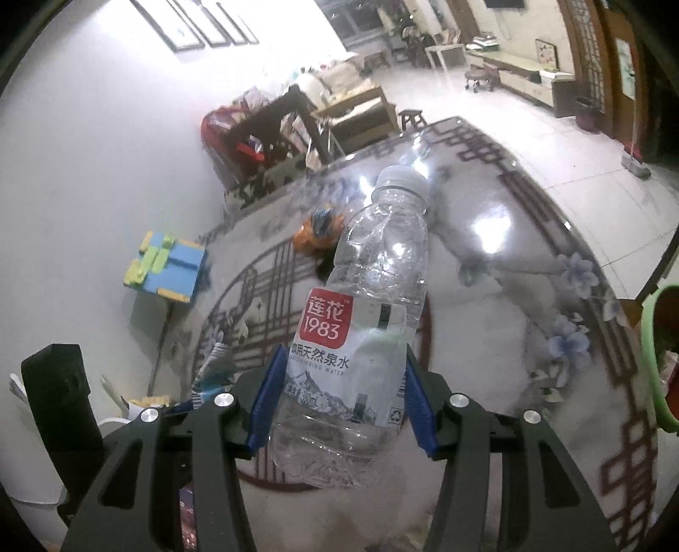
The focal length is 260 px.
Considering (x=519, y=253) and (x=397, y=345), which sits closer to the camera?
(x=397, y=345)

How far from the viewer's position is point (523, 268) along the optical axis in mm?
255

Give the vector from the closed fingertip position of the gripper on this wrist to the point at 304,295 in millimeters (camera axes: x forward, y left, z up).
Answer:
(270, 56, 23)

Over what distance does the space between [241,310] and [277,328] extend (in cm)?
11.2

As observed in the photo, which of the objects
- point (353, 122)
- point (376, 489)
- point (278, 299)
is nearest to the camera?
point (376, 489)

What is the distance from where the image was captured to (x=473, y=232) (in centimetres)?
31.5

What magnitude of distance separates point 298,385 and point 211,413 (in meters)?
0.041

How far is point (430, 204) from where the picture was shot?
0.380 meters

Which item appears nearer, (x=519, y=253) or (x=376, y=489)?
(x=376, y=489)

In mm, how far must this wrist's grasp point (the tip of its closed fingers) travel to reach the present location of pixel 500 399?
184

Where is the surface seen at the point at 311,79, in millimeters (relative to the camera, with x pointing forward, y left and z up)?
(2378, 336, 2462)

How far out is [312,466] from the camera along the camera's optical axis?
3.55 inches

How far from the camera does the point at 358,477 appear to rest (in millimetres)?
85

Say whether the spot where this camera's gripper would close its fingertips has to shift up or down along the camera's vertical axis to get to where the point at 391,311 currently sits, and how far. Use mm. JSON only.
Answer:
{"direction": "up", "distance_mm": 26}

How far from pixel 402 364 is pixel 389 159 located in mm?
513

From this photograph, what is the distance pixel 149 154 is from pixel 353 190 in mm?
766

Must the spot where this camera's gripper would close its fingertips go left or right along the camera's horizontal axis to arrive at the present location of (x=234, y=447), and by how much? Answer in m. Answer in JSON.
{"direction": "left", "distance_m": 0.030}

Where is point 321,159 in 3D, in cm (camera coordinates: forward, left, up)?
(93.4, 7.2, 49.3)

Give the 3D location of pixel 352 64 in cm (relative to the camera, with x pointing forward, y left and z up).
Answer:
(243.1, -16.0, 282.3)

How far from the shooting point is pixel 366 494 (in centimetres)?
20.4

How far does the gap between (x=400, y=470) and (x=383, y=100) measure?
7.043 ft

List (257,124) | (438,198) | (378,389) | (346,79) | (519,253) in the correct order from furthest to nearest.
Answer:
1. (346,79)
2. (257,124)
3. (438,198)
4. (519,253)
5. (378,389)

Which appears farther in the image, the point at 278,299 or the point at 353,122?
the point at 353,122

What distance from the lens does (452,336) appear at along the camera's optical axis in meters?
0.260

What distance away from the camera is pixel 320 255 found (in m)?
0.432

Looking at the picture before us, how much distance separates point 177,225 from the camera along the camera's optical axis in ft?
2.461

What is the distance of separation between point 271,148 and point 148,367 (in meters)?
0.920
